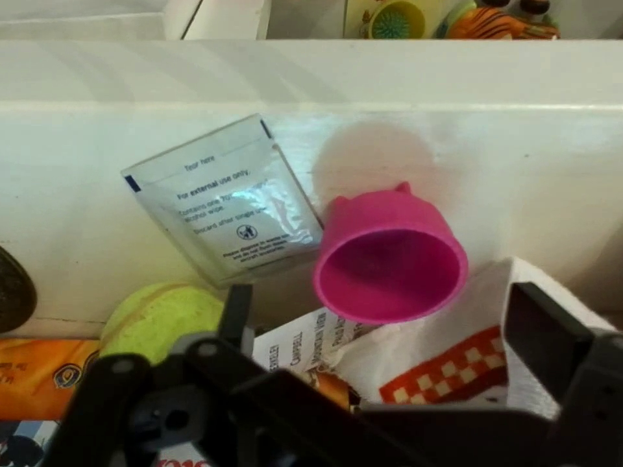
paper (x, y):
[291, 344]
packet pixel:
[222, 204]
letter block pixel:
no letter block visible
